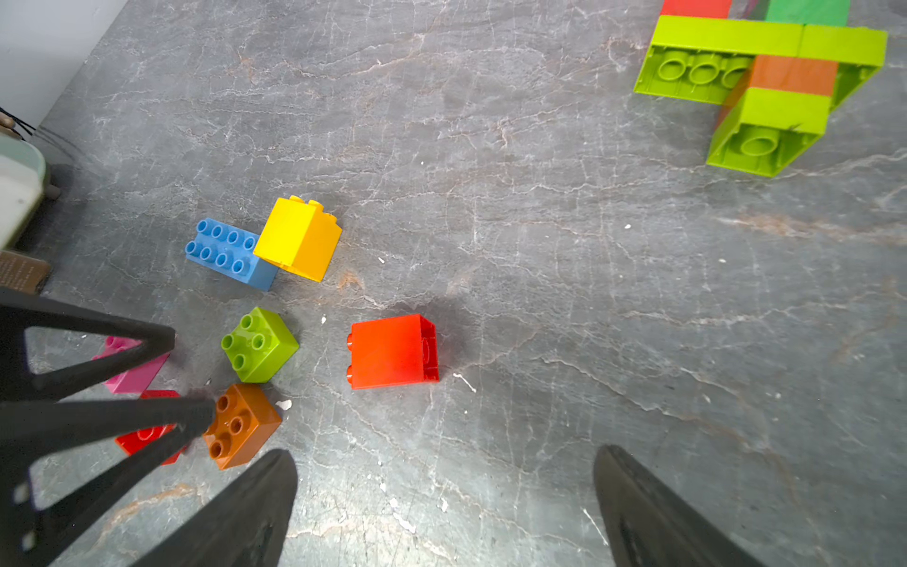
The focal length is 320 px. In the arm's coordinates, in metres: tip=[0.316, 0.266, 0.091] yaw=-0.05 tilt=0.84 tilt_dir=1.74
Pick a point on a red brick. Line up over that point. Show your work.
Red brick: at (392, 351)
Where the gripper would land: (481, 438)
Offset right in the picture ≈ -0.040 m
Offset up in the picture ≈ 0.039 m
Picture right, in the arm's axes = (cos(yaw), sin(yaw)) = (cos(-0.05), sin(-0.05)) = (0.999, -0.050)
Picture up, in the arm's axes = (-sin(yaw), cos(yaw)) = (0.050, 0.999)
Move = offset right * picture right + offset up * picture up = -0.040 * (0.999, -0.050) + 0.039 * (0.050, 0.999) = (-0.038, 0.041) m
Goal = tip + move = (0.316, 0.266) + (-0.038, 0.041) = (0.278, 0.307) m
Length of the move = sqrt((-0.038)^2 + 0.041^2) = 0.056 m
Lined up before the move (within 0.02 m)? 0.056 >= 0.02, so no
